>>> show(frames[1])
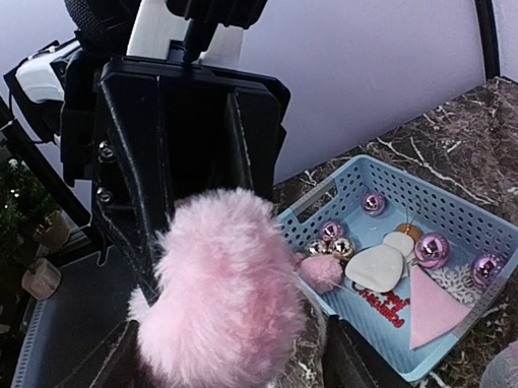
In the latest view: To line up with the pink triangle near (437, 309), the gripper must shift right.
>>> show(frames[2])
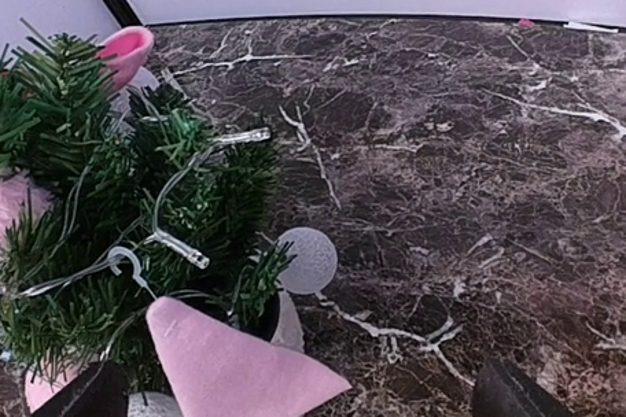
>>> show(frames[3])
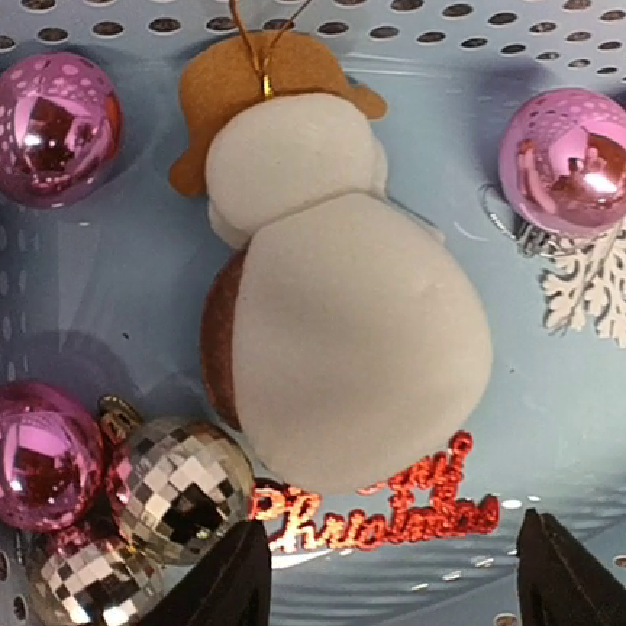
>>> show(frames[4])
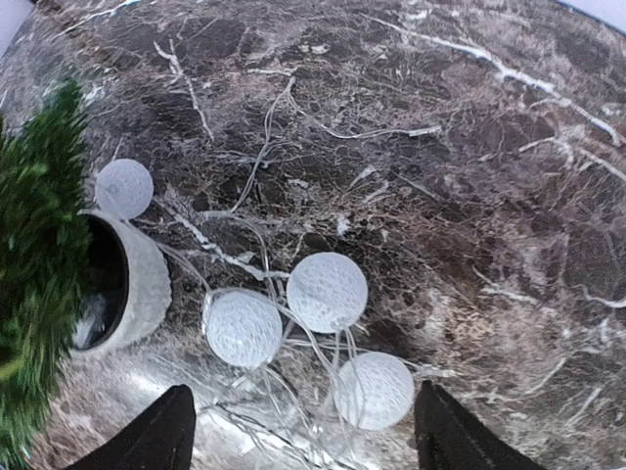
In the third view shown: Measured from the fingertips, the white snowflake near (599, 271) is 13.4 cm away.
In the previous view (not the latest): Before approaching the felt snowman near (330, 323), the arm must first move 1.6 cm to the left and 2.5 cm up.
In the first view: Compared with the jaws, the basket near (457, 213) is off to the right.
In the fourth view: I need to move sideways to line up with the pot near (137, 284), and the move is 10.7 cm to the left.
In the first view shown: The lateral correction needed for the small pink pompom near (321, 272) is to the right.
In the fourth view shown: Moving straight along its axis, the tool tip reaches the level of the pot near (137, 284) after 10.0 cm.
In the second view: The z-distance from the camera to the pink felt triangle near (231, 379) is 18.0 cm.
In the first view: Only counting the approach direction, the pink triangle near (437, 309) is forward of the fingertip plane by 16.7 cm.
